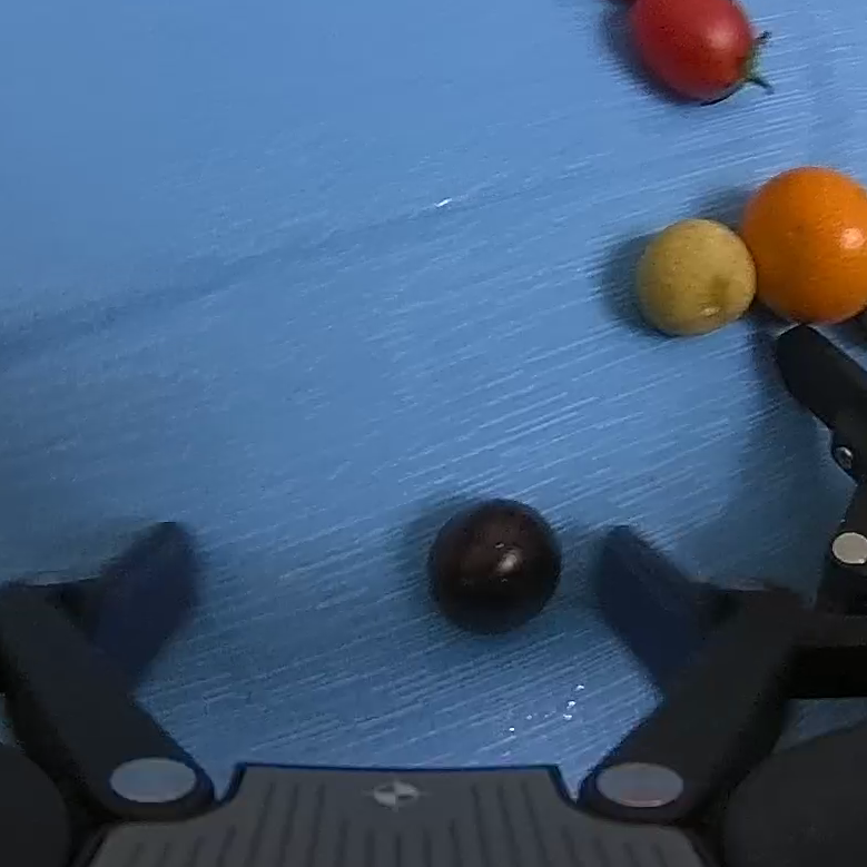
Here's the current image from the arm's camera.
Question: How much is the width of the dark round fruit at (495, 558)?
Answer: My estimate is 2.4 cm.

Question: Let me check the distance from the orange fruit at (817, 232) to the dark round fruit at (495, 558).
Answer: Approximately 9.8 cm.

